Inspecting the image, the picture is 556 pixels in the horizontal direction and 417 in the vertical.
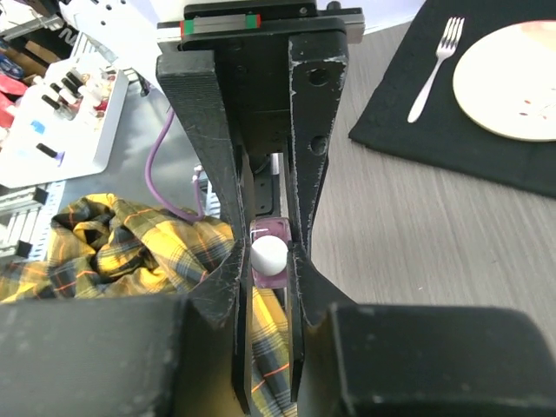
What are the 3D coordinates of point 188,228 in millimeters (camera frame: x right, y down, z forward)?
(-124, 27, 464)

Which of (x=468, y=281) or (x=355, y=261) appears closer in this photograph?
(x=468, y=281)

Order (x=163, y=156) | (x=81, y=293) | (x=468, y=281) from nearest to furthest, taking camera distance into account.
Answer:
(x=468, y=281) < (x=81, y=293) < (x=163, y=156)

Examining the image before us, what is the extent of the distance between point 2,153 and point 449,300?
2.931 ft

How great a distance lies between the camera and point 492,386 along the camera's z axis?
29mm

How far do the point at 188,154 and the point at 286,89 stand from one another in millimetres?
510

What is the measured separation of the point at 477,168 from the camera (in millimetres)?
442

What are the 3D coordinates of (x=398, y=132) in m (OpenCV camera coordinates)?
(0.176, -0.112, 0.501)

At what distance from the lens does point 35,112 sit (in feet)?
2.516

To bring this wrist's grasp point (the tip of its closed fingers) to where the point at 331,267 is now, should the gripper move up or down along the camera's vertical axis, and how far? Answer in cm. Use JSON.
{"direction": "down", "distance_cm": 6.1}

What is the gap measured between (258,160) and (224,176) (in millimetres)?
388

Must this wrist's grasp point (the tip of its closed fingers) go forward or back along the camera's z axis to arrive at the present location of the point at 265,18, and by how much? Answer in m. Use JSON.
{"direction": "back", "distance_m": 0.023}

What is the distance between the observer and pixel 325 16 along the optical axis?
0.125 m

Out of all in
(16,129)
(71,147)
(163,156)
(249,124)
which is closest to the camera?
(249,124)

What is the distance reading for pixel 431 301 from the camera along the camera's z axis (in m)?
0.403

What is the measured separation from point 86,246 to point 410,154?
1.578 feet

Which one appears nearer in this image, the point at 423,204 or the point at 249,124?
the point at 249,124

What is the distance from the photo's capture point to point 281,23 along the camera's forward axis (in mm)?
121

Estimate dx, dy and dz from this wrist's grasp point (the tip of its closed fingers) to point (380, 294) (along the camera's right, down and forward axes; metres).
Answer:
(0.129, 0.089, 0.275)

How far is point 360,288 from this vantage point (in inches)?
17.08

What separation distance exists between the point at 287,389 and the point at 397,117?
402 mm

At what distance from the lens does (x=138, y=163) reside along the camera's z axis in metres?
0.658

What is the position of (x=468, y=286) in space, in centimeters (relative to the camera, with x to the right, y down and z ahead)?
(22.3, 9.2, 39.7)

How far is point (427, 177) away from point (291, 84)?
15.67 inches

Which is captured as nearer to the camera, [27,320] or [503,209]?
[27,320]

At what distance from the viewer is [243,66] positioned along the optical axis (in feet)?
0.438

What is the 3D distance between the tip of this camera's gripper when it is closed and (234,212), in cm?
2.8
